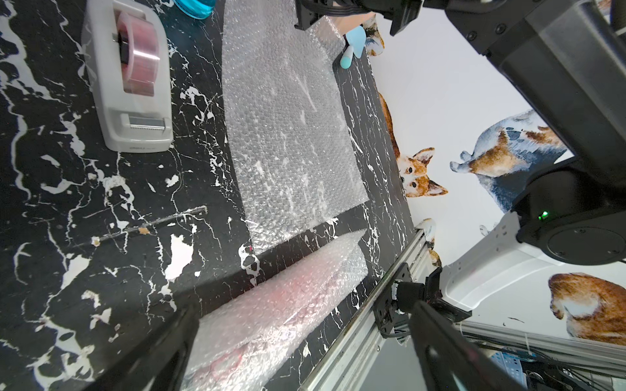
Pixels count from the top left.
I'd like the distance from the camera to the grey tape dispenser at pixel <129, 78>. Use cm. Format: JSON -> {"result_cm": 18.3}
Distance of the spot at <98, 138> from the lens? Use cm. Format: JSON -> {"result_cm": 19.6}
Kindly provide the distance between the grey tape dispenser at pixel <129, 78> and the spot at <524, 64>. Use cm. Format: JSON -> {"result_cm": 30.8}
